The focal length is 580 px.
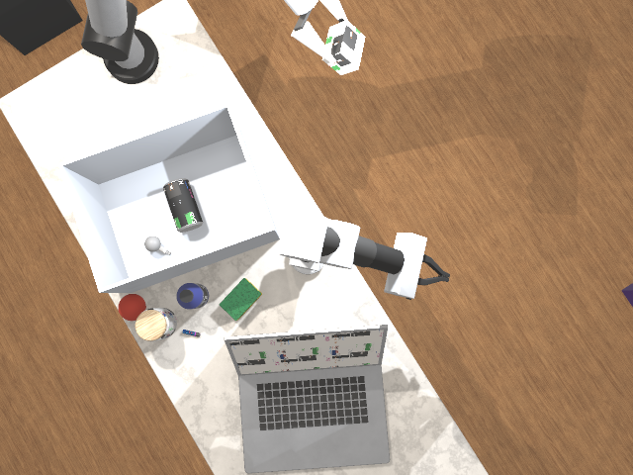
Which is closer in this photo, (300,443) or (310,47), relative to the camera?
(310,47)

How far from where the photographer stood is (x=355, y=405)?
140.6 centimetres

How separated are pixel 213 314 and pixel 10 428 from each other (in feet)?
4.379

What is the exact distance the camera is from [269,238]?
1368mm

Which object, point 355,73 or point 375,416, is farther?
point 355,73

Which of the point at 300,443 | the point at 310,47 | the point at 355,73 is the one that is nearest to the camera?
the point at 310,47

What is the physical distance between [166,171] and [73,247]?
1.027 meters

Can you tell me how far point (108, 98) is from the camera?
1.488 meters

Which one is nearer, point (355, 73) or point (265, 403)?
point (265, 403)

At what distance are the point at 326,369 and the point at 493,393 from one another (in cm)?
109.2

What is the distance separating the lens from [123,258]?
1444mm

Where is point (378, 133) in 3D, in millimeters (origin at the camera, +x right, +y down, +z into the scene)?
(248, -421, 2343)

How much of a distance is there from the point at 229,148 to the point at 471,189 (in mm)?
1193

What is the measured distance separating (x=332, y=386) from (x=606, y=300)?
1.401 metres

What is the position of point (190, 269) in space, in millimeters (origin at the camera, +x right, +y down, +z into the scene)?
(-309, 79, 1403)

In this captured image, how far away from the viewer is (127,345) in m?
2.246

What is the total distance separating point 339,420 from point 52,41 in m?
1.962

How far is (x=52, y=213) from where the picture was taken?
2295 millimetres

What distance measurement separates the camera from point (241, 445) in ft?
4.612

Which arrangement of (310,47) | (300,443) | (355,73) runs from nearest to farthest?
(310,47) < (300,443) < (355,73)

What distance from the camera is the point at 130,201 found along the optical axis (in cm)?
145.9

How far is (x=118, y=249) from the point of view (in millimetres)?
1433

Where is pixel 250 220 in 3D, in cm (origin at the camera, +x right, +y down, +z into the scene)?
(-16.7, -4.4, 145.8)
